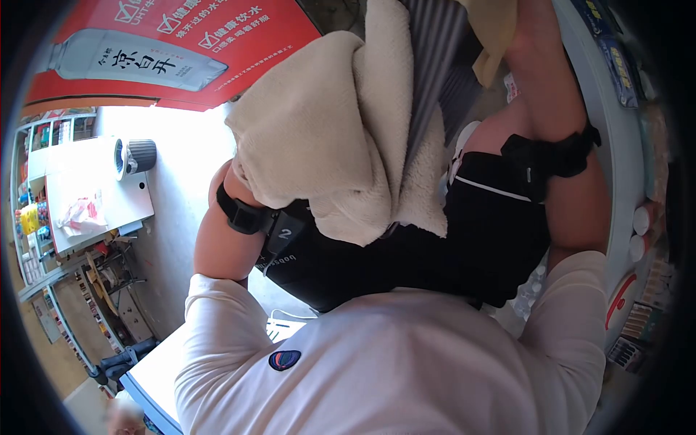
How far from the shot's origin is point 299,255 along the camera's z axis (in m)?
0.324

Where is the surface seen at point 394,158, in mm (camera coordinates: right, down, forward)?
(27, -30, 116)

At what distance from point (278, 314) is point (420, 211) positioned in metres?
1.005

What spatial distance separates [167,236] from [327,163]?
151.0 cm

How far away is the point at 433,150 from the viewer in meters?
0.124

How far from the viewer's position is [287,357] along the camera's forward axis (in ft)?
0.642

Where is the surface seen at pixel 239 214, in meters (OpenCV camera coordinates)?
(-0.112, 0.001, 0.218)

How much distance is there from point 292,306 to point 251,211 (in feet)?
3.007

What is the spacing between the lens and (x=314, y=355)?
19.2 centimetres

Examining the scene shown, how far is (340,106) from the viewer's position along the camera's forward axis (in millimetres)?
100

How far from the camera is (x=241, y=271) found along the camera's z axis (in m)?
0.281

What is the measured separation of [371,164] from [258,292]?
1.068 metres

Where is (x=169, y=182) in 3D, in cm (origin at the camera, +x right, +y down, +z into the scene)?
(-100.7, -17.8, 97.7)

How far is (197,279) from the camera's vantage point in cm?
24.5

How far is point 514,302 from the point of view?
58.6 centimetres

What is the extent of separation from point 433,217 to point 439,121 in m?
0.068

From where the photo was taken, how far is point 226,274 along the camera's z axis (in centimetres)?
26.3
